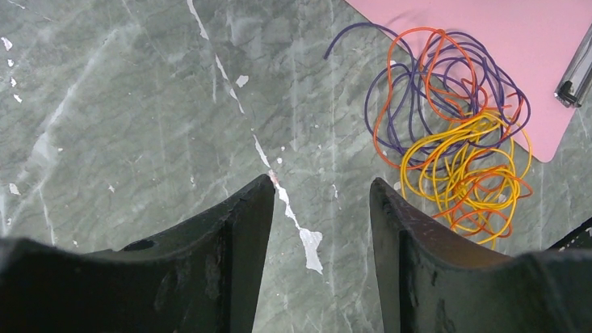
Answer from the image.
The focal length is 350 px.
Along the gripper's pointing direction, the pink board near column 527, row 5 lies ahead of the fingertips by 0.21 metres.
Measured against the claw, the pink board near column 527, row 5 lies right.
